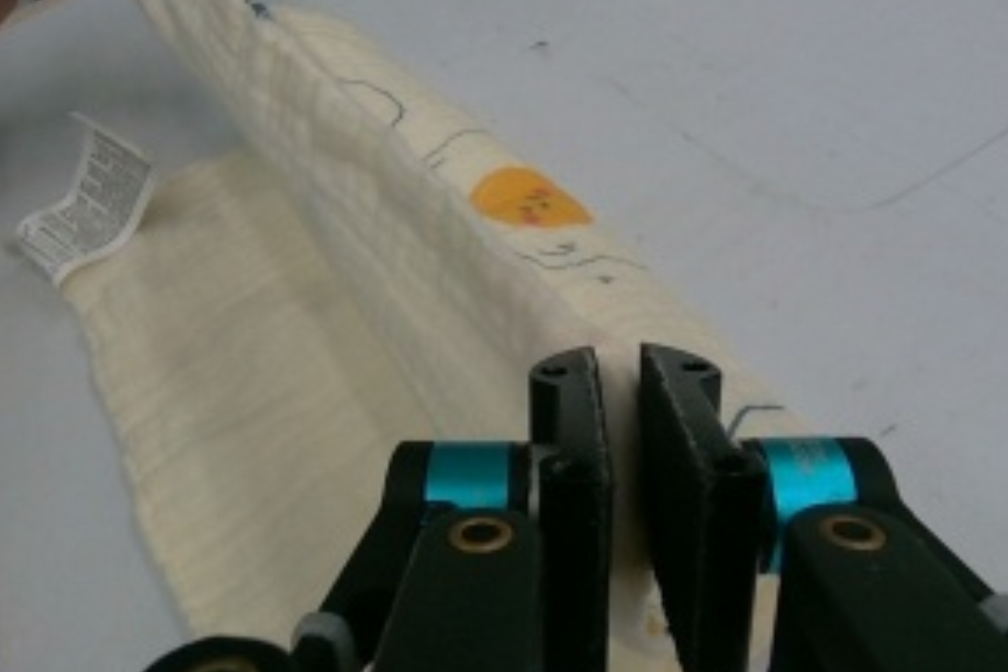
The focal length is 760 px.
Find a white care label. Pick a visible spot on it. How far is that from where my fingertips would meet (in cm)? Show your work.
Where the fingertips would meet: pixel (598, 428), depth: about 11.2 cm
White care label: pixel (78, 232), depth: about 31.2 cm
Forward = object depth - fingertip depth = 31.2 - 11.2 = 20.0 cm
Right of the fingertips: about -19.8 cm
Down from the fingertips: about -6.9 cm
Straight-line distance = sqrt(forward^2 + right^2 + down^2) = sqrt(20.0^2 + (-19.8)^2 + (-6.9)^2) = 29.0 cm
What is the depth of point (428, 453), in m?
0.086
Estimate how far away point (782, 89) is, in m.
0.274
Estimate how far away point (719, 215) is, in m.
0.243
